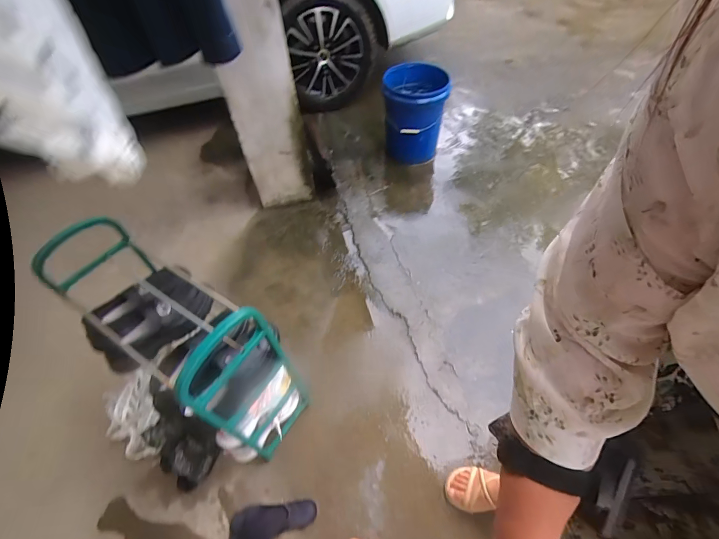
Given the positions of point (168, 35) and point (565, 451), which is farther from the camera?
point (168, 35)

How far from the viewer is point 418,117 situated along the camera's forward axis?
1.64 meters

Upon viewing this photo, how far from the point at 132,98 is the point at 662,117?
1969mm

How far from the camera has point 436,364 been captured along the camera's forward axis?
45.98 inches

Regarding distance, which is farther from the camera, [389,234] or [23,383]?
[389,234]

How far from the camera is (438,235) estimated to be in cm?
158.1

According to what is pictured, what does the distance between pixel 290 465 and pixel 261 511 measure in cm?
12.8

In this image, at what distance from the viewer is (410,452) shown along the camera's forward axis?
1020 millimetres

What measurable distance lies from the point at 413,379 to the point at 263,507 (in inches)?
21.80

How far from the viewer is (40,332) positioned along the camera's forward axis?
1.02 m

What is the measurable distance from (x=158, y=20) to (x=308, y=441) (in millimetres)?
1029

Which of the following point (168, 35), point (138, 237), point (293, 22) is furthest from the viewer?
point (293, 22)

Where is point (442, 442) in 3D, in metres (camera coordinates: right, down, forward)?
(0.242, 0.505, 1.029)

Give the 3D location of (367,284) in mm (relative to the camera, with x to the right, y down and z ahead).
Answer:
(31, 61, 1404)

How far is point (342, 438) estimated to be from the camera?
3.483 ft

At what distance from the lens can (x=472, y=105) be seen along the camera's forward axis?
2.26 metres

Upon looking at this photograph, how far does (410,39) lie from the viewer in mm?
2212

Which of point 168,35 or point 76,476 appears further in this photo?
point 76,476

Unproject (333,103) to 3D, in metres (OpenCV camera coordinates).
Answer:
(-0.161, -1.020, 2.160)

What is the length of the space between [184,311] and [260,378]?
0.726ft

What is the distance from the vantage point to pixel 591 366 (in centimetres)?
28.3

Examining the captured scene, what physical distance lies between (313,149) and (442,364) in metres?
1.02

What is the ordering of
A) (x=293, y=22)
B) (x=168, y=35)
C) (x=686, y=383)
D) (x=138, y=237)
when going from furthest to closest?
(x=293, y=22), (x=138, y=237), (x=168, y=35), (x=686, y=383)
